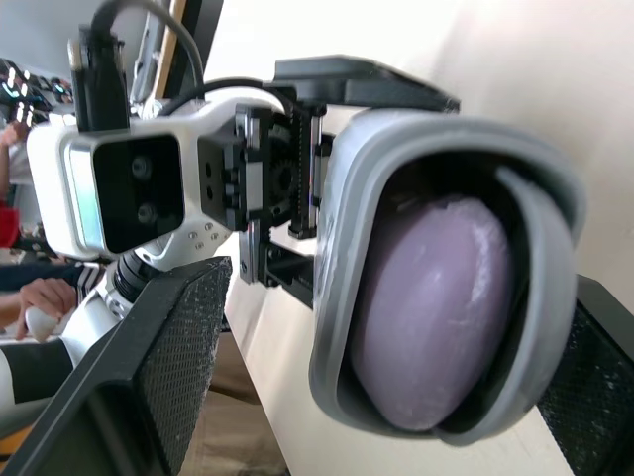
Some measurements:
The true width of the purple soap bar is 2.4 centimetres.
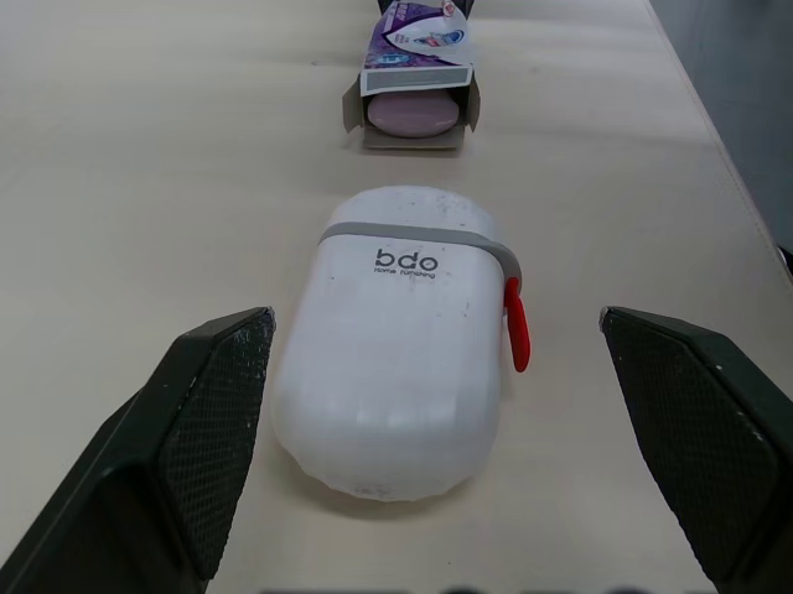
The true width of the pale purple soap bar is 2.3 centimetres.
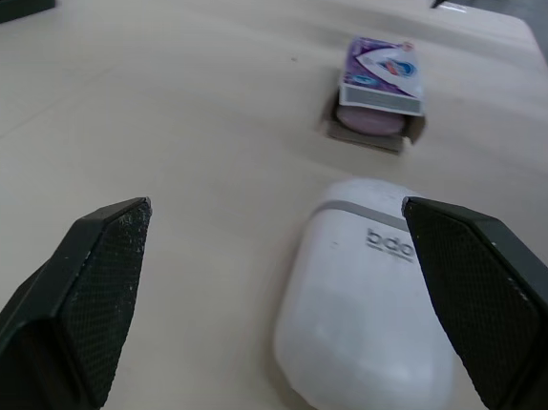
The true width of the soap is 1.8 centimetres.
